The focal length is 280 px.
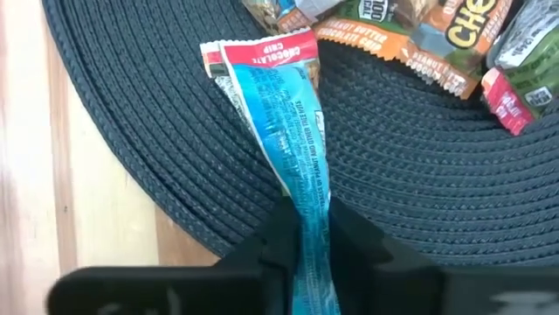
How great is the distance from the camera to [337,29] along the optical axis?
0.328 ft

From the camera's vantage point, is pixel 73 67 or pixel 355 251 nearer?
pixel 355 251

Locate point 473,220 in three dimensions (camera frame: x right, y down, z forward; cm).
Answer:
(8.6, 2.7, 12.5)

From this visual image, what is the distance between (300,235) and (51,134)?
118 millimetres

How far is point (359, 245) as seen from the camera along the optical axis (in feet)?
0.221

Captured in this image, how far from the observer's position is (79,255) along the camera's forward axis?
124 millimetres

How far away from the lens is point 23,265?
0.407 ft

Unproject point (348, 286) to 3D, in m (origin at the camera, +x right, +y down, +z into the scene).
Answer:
(0.018, 0.033, 0.073)

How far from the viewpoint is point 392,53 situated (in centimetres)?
8.9

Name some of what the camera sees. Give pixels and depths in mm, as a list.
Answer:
- blue bar (284,114): 92 mm

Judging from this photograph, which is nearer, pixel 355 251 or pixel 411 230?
pixel 355 251

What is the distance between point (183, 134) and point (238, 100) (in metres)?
0.042

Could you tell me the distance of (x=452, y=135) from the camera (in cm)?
12.6

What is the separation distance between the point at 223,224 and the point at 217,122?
4.4 cm

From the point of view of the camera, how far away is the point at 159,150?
12.4cm

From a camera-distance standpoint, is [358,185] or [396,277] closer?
[396,277]

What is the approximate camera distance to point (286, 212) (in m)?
0.091

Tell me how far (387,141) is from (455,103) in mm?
35
